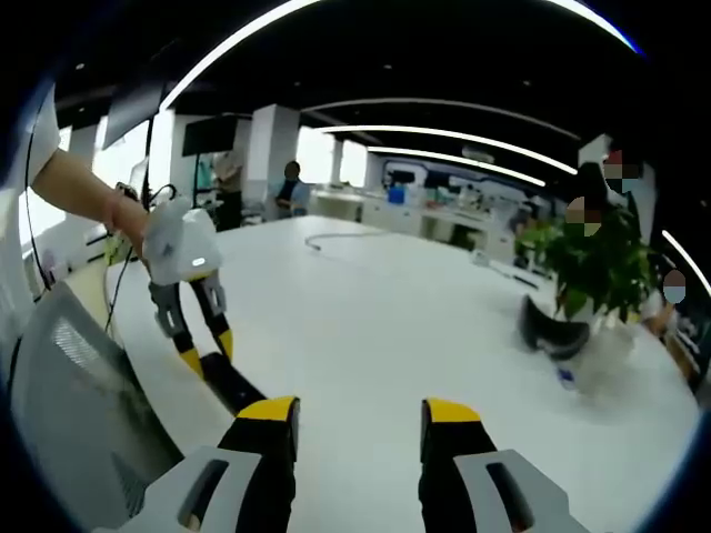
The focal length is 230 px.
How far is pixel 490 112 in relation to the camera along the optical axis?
2.419m

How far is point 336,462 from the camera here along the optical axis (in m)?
0.174

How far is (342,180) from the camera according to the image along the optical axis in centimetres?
489.5

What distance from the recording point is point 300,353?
1.023 feet

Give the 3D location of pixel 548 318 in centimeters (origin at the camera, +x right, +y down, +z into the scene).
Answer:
(40.3, 6.9, 37.4)

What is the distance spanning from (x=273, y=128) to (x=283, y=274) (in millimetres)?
3540

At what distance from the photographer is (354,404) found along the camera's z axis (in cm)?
24.4

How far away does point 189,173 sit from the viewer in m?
2.590

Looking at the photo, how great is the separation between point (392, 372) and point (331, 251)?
20.56 inches

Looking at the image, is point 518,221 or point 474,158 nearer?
point 518,221

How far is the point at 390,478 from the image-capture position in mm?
162

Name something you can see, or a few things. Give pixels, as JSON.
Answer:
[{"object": "potted plant", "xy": [594, 271]}]

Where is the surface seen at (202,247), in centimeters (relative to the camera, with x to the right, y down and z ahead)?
(-13.7, -3.4, 17.4)

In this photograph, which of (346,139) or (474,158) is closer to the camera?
(474,158)

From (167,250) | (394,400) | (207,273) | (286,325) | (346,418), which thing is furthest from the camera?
(286,325)

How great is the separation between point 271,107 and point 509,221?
382.2 cm

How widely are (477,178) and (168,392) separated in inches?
217.56

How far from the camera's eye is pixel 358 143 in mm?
4668
